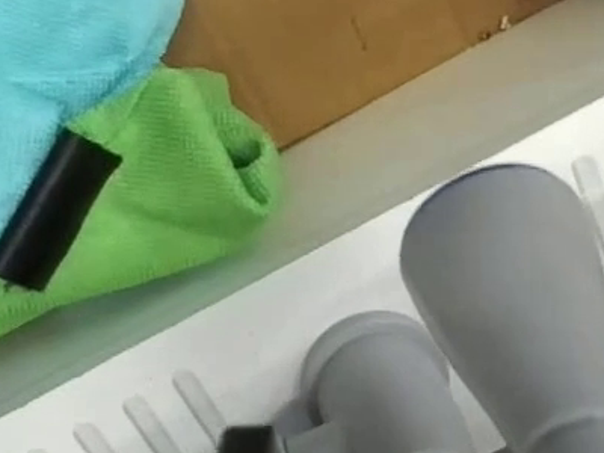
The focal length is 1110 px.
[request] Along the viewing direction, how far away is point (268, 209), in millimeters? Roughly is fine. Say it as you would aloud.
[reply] three hundred thirty-eight millimetres
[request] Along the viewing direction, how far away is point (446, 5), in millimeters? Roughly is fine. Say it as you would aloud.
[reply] four hundred twenty-seven millimetres
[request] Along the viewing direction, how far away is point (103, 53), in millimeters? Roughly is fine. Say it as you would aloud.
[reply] three hundred fifty-seven millimetres
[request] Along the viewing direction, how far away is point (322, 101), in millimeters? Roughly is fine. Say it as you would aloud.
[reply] four hundred thirty-three millimetres
